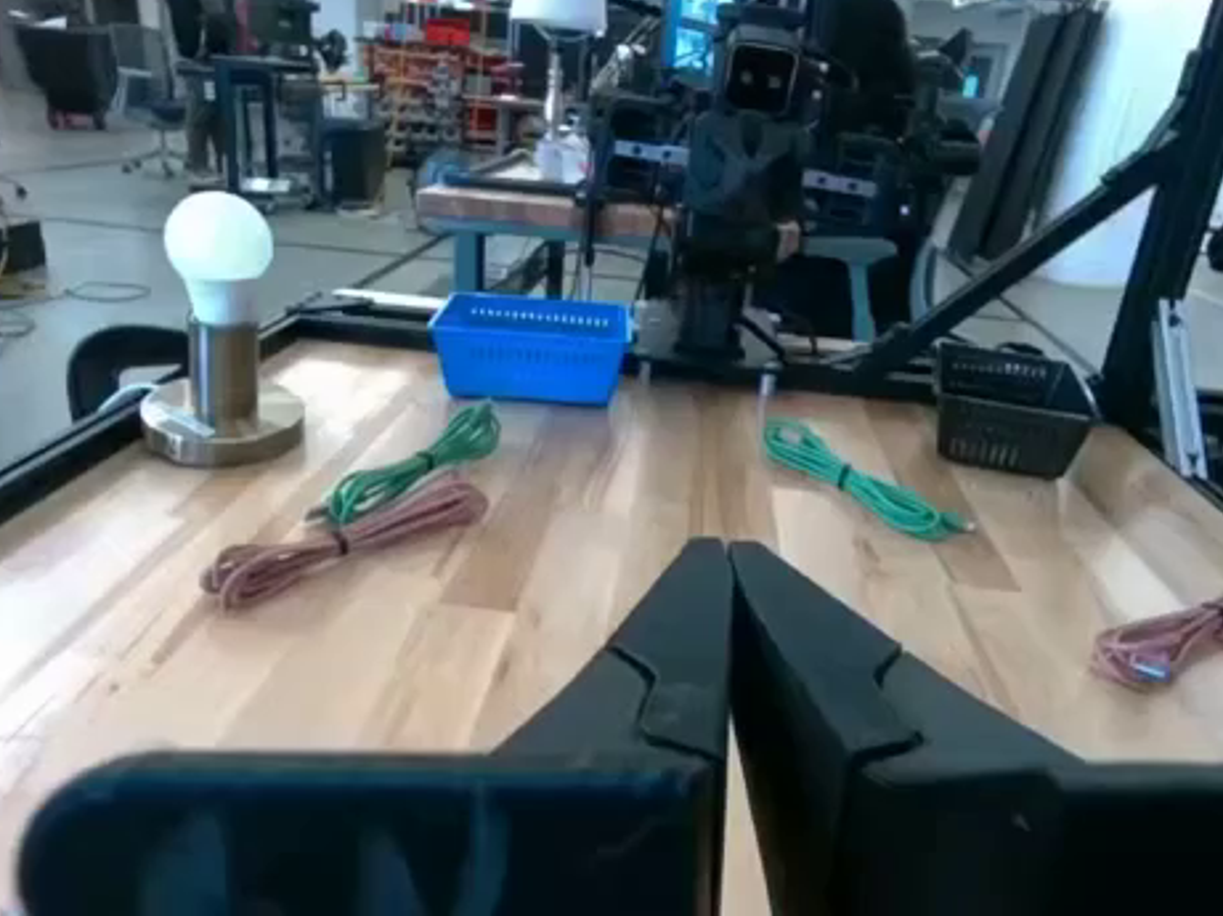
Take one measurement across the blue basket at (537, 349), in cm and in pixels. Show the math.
Physical size: about 14.3 cm
Edge pixels: (435, 343), (623, 353)
Apparent size = sqrt((623 - 435)^2 + (353 - 343)^2) = 188 px
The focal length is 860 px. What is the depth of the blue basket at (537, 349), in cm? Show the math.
Distance from the camera = focal length * physical size / apparent size = 860 * 14.3 / 188 = 65.4 cm
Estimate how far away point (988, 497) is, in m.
0.586
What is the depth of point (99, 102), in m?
4.886
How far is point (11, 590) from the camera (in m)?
0.397
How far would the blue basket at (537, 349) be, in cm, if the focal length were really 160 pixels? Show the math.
Distance from the camera = focal length * physical size / apparent size = 160 * 14.3 / 188 = 12.2 cm
